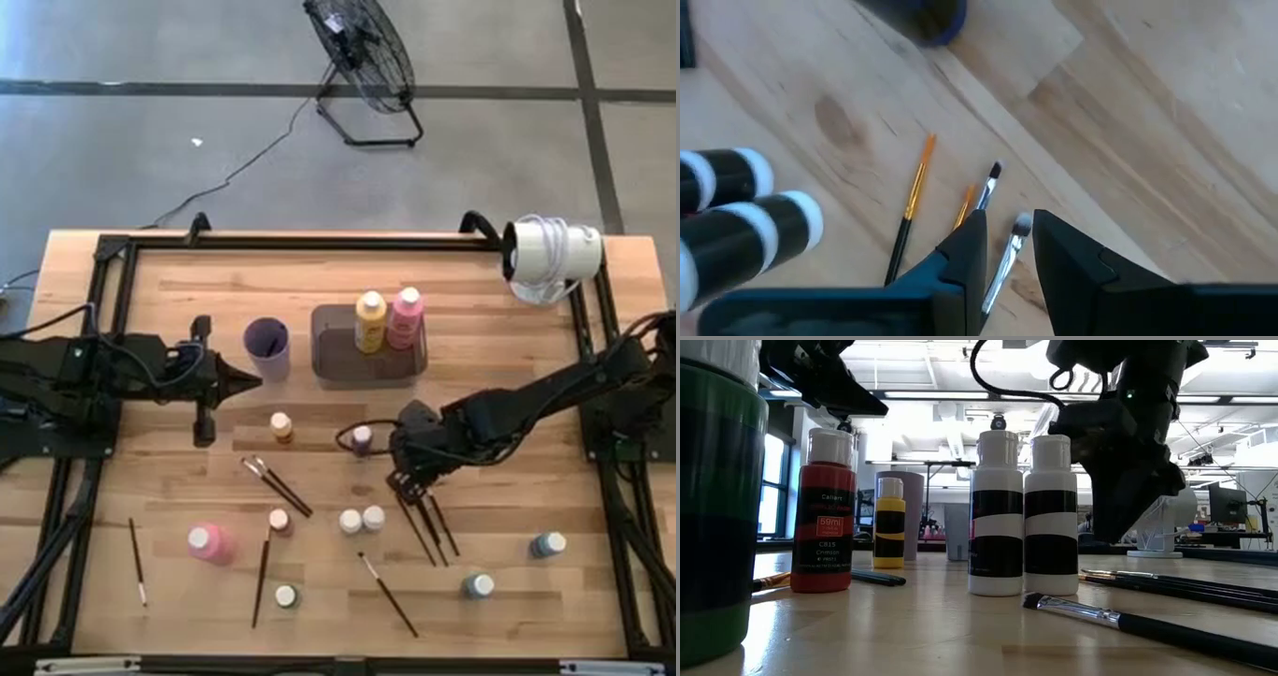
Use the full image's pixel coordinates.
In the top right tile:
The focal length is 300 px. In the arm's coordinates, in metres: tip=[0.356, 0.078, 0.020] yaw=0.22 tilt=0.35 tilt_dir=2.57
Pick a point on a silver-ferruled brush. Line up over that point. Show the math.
Silver-ferruled brush: at (1006, 257)
Spot straight below the gripper: (1025, 201)
Error right in the picture ≈ -0.008 m
Error up in the picture ≈ -0.027 m
Picture right, in the arm's axes = (cos(yaw), sin(yaw)) = (cos(0.22), sin(0.22)) = (0.976, 0.218)
Picture up, in the arm's axes = (-sin(yaw), cos(yaw)) = (-0.218, 0.976)
Move = error right × picture right + error up × picture up = -0.008 × (0.976, 0.218) + (-0.027) × (-0.218, 0.976) = (-0.002, -0.028) m
Goal = tip + move = (0.356, 0.078) + (-0.002, -0.028) = (0.354, 0.050) m
Length of the move = √((-0.002)² + (-0.028)²) = 0.028 m
Lined up before the move (within 0.02 m)? 0.028 ≥ 0.02, so no
